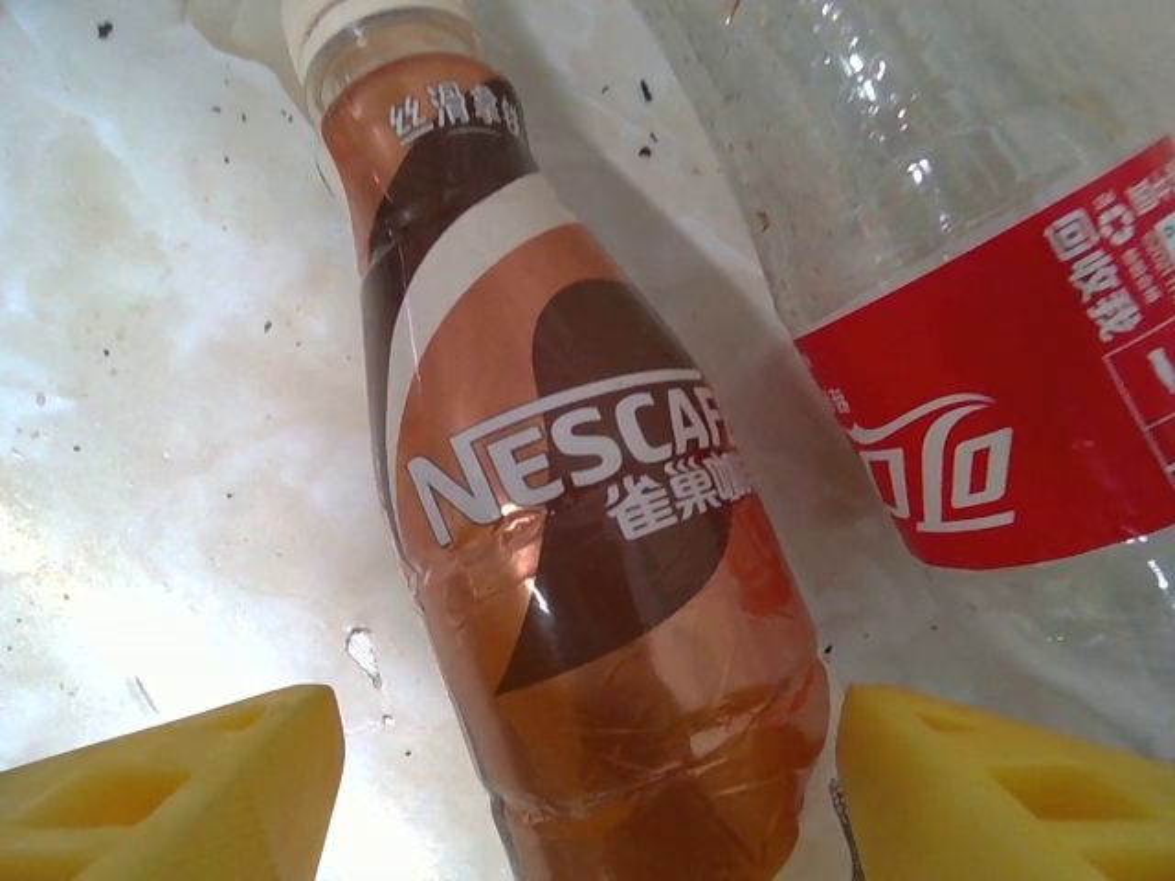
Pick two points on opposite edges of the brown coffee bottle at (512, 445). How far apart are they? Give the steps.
True span ≈ 5.0 cm
Edges: (377, 495), (702, 377)
Span in the image = √((702 − 377)² + (495 − 377)²) = 346 px
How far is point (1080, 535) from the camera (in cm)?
10.0
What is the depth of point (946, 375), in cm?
10.2
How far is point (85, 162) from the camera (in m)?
0.141
